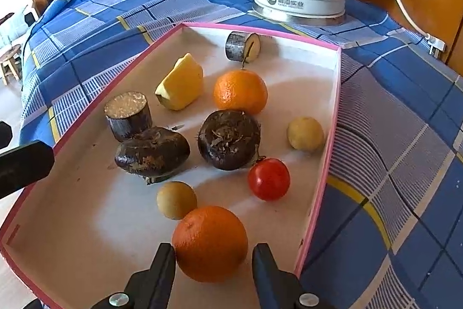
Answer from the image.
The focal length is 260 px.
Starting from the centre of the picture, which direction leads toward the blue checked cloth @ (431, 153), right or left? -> right
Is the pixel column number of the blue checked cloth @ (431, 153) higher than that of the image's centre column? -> yes
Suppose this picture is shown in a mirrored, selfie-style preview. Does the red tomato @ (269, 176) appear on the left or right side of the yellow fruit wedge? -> left
